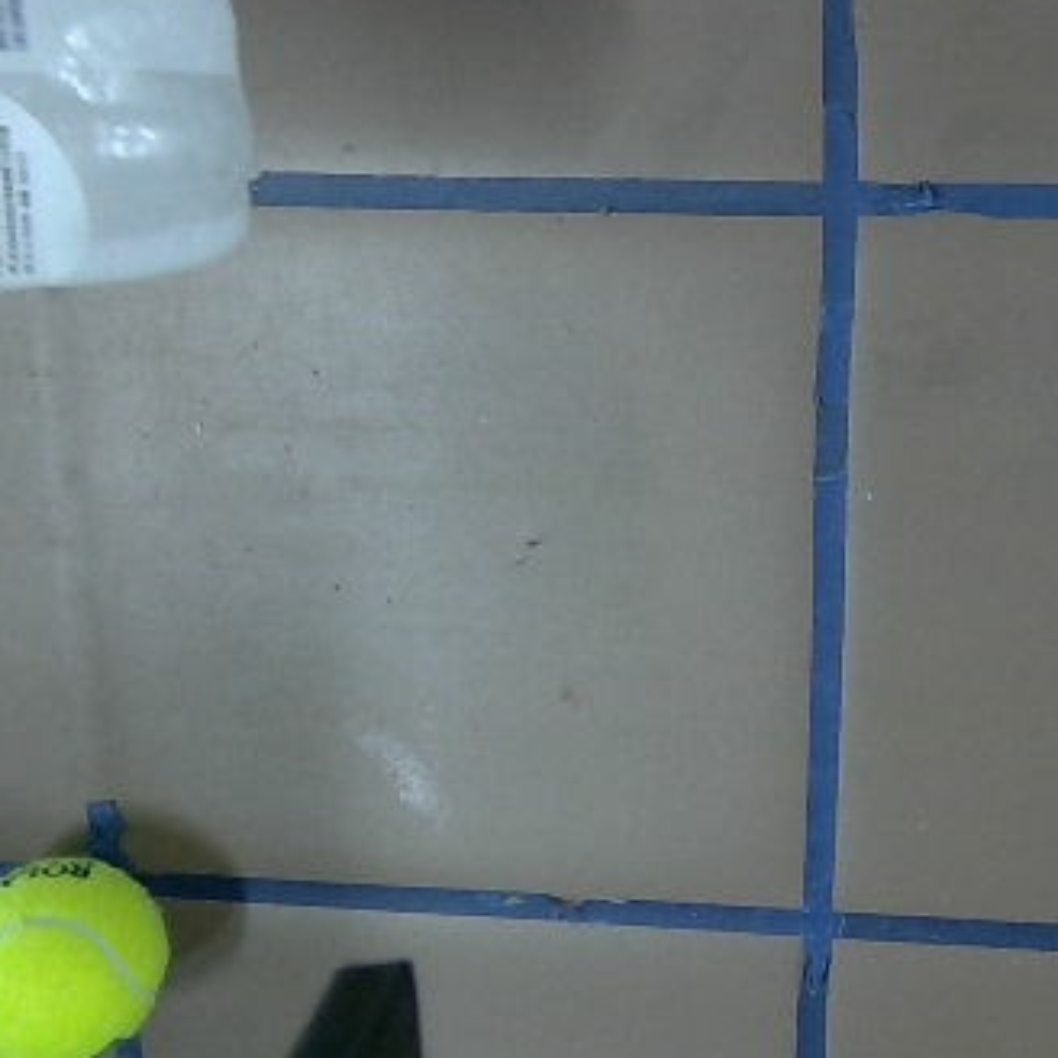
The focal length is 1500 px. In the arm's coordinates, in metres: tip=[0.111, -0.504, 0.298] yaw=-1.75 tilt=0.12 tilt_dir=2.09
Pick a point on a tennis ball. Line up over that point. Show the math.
Tennis ball: pixel (56, 956)
Going straight down, the gripper lands at: (886, 452)
Gap right in the image ≈ -0.257 m
Gap up in the image ≈ -0.150 m
Image right, in the arm's axes = (cos(yaw), sin(yaw)) = (cos(-1.75), sin(-1.75)) = (-0.178, -0.984)
Image up, in the arm's axes = (-sin(yaw), cos(yaw)) = (0.984, -0.178)
Move = gap right × image right + gap up × image up = -0.257 × (-0.178, -0.984) + (-0.150) × (0.984, -0.178) = (-0.102, 0.280) m
Goal = tip + move = (0.111, -0.504) + (-0.102, 0.280) = (0.009, -0.224) m
Distance to move = √((-0.102)² + 0.280²) = 0.298 m
Lined up to begin with (within 0.02 m)? 0.298 ≥ 0.02, so no
